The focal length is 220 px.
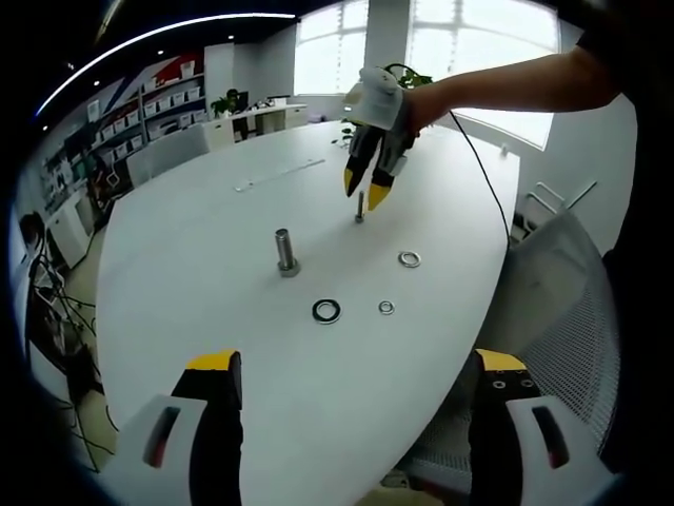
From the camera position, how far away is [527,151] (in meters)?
1.567

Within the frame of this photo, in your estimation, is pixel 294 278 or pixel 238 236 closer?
pixel 294 278

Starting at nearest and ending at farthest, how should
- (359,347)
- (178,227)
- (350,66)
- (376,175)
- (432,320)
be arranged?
1. (359,347)
2. (432,320)
3. (376,175)
4. (178,227)
5. (350,66)

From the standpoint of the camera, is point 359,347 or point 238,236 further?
point 238,236

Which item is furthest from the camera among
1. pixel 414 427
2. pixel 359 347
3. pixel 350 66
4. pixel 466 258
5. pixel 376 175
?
pixel 350 66

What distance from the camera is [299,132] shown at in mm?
1021

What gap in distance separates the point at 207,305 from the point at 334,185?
389mm

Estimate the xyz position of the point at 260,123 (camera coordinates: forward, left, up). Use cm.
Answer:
(267.6, 131.8, 198.5)

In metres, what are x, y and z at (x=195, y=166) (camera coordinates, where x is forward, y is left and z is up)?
(0.699, 0.636, 0.379)

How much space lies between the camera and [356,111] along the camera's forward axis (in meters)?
0.211

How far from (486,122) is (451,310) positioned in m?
2.528

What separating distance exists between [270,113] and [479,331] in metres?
3.498

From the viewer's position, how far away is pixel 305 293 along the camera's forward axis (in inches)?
11.00

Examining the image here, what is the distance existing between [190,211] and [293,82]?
413.5 cm

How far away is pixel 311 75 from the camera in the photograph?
9.392ft

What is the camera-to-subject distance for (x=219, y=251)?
1.083ft

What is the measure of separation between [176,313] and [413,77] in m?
1.055

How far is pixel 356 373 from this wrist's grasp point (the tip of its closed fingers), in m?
0.109

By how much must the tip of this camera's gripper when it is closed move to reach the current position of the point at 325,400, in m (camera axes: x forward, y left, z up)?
(0.068, 0.026, -0.079)

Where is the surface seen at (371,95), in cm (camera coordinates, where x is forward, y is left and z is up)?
(19.5, -2.4, 17.7)

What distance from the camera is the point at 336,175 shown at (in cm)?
56.5

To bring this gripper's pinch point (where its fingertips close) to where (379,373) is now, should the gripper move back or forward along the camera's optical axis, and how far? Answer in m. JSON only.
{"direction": "forward", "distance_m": 0.091}

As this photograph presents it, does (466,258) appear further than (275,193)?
No

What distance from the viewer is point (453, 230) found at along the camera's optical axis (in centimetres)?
40.1

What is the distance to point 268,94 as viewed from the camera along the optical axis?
3.461 metres

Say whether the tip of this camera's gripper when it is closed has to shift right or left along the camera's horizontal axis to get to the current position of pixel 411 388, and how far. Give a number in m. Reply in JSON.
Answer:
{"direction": "right", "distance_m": 0.059}

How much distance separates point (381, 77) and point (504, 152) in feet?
5.221
